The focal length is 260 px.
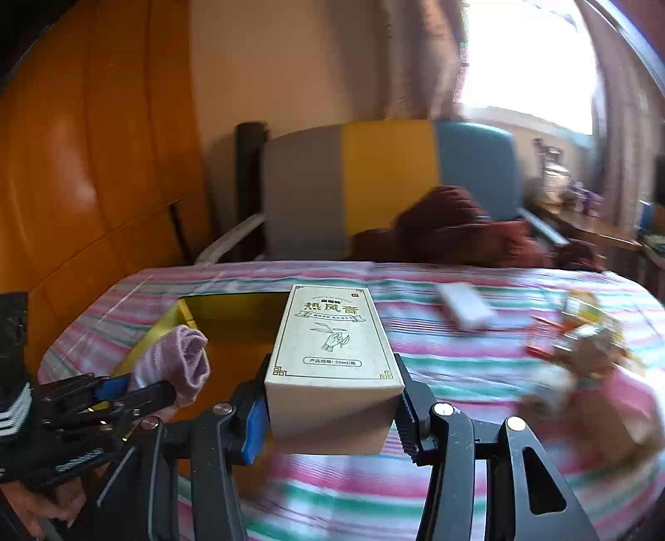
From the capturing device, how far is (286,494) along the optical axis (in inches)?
6.78

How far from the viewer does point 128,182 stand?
766 millimetres

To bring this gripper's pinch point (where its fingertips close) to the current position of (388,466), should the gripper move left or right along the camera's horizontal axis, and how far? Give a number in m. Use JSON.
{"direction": "right", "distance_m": 0.050}

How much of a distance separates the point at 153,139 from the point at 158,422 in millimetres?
1357

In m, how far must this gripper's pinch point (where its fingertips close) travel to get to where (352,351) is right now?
0.025

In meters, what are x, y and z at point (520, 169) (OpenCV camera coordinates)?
(0.964, -0.623, 0.932)

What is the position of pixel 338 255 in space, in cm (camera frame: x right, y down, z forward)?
(2.8, -15.0, 105.9)

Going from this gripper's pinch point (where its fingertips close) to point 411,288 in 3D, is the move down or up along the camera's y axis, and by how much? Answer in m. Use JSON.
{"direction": "up", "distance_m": 0.042}

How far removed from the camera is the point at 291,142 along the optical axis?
0.958 meters

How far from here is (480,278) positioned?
43.2 centimetres

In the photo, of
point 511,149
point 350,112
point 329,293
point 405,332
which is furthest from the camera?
point 350,112

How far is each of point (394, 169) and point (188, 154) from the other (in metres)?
1.100

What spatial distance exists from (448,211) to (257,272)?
43.9 centimetres

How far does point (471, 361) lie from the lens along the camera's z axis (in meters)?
0.278

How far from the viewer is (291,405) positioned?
0.296 feet

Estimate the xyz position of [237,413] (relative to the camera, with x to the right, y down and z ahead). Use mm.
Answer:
(-32, 42, 77)

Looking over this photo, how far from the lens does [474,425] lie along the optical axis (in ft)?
0.225

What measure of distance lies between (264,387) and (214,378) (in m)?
0.258

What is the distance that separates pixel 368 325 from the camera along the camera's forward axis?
128mm

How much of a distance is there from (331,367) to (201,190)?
59.86 inches

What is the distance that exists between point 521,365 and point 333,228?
877 millimetres

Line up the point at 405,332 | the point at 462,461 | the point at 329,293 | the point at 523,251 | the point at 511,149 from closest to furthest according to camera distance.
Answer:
the point at 462,461 → the point at 329,293 → the point at 405,332 → the point at 523,251 → the point at 511,149

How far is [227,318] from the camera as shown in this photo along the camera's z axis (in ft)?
1.314

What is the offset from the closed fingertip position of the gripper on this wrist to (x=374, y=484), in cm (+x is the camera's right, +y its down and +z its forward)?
(3.6, 13.1, 4.5)

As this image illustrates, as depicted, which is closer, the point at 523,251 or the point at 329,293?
the point at 329,293

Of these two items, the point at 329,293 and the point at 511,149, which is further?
the point at 511,149

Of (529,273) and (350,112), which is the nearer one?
(529,273)
